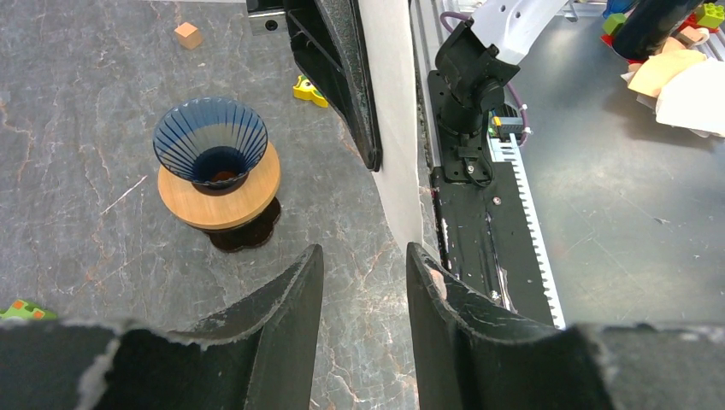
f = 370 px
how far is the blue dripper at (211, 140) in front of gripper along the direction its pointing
About 8.2 in, forward only.

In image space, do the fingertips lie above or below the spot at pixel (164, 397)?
The fingertips appear above the spot at pixel (164, 397) in the image.

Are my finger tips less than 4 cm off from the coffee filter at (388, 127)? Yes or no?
No.

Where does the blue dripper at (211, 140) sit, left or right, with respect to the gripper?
From what I can see, left.

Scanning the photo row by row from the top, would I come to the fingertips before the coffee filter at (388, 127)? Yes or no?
No.

